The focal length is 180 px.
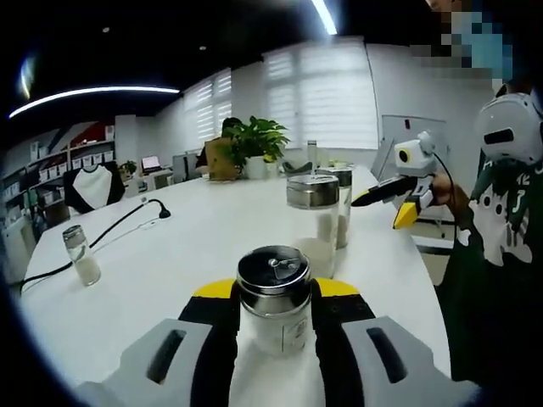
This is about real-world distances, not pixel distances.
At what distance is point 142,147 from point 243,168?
180.38 inches

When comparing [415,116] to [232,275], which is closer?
[232,275]

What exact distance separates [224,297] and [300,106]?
8.627ft

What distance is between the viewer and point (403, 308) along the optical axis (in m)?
0.127

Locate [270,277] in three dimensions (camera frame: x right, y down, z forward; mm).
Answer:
(-4, 40, 88)

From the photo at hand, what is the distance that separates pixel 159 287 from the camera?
6.84 inches

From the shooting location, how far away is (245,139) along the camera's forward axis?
2.956 feet

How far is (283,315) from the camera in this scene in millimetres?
88

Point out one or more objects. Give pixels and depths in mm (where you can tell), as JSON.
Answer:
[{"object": "black cable", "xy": [115, 224]}, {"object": "potted plant", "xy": [254, 146], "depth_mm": 934}, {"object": "small glass seasoning bottle", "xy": [273, 315]}, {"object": "white table", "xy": [195, 246], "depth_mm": 285}, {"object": "person", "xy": [496, 246]}]

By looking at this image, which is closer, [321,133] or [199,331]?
[199,331]

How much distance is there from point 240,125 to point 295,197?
0.896 m

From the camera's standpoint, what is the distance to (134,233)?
32.5 cm

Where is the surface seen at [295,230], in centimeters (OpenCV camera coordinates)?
(1.8, 2.9, 17.8)

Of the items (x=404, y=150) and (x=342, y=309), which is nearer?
(x=342, y=309)

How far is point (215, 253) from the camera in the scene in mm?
264

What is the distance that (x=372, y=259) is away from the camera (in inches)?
8.80

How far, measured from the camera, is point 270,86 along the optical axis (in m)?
2.379

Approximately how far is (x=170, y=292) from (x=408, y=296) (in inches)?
11.10
